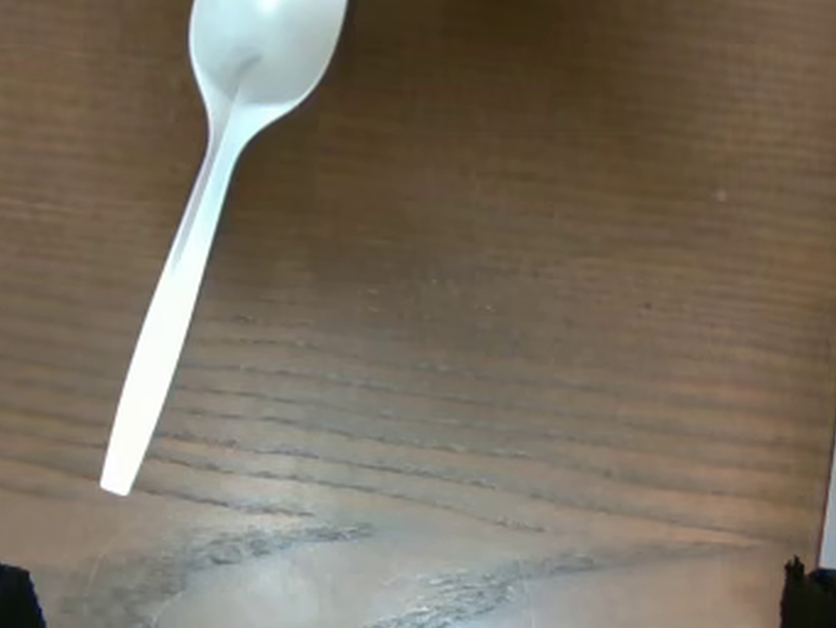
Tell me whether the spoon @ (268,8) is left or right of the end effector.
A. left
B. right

A. left

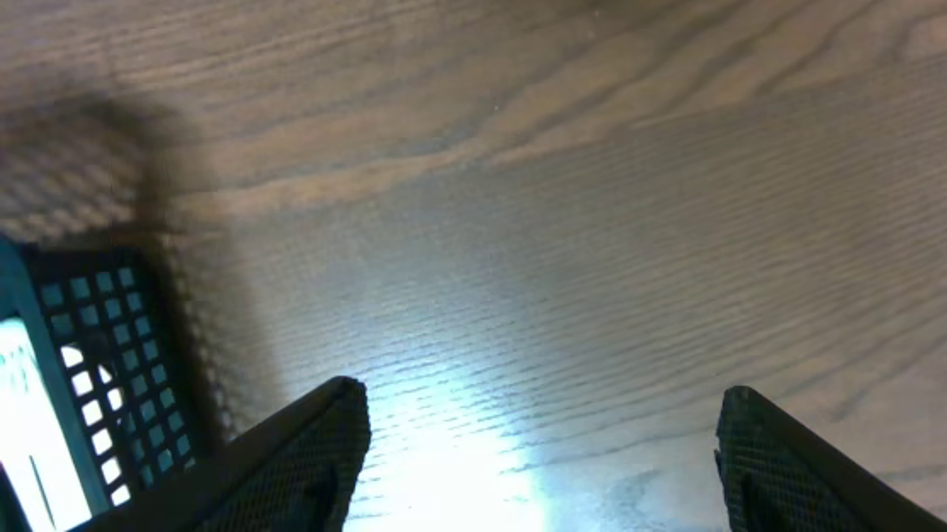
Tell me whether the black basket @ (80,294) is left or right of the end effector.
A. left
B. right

A. left

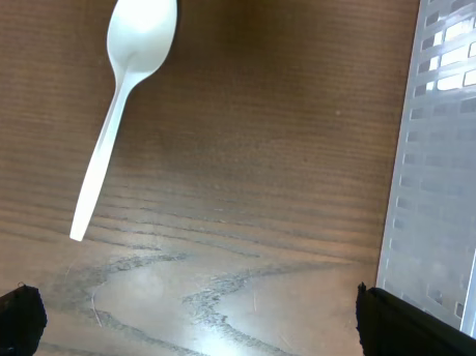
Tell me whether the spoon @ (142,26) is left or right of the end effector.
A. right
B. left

B. left

